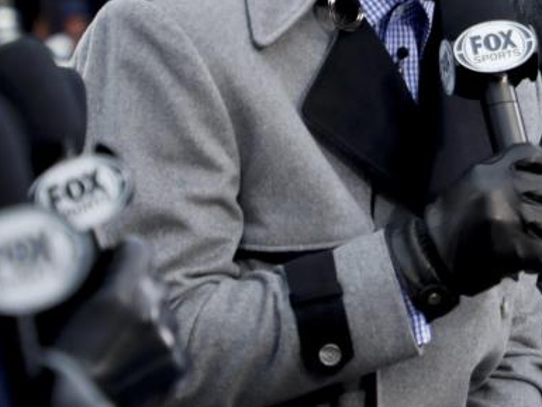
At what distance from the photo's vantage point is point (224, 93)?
3.44 metres

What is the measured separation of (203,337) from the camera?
325 cm

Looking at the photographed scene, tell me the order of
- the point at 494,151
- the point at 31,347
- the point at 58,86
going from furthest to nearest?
the point at 494,151 → the point at 58,86 → the point at 31,347

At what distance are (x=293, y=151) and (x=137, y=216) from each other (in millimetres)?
260

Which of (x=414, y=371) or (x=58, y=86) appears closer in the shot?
(x=58, y=86)

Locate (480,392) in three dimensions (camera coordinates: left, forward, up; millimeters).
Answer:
(-331, 3644, -298)

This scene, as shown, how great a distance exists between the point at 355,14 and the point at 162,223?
49 centimetres

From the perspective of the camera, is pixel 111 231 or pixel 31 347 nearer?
pixel 31 347

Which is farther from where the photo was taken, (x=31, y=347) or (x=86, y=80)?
(x=86, y=80)

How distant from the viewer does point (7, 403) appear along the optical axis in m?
1.52

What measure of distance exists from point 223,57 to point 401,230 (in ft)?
1.34

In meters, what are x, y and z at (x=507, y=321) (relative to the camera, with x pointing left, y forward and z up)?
(-0.37, 3.65, -0.19)

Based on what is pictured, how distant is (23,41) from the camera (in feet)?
7.56

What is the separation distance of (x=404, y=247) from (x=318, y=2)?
0.51 meters

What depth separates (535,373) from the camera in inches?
146

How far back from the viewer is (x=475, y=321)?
3536mm

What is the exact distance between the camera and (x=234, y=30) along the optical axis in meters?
3.48

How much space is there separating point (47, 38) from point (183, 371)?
16718 mm

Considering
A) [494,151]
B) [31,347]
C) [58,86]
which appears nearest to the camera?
[31,347]

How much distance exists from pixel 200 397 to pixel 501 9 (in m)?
0.70

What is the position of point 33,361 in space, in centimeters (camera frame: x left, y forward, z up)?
(18, 174, -12)

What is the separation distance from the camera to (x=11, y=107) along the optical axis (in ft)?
7.25

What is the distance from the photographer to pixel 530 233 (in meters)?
3.04
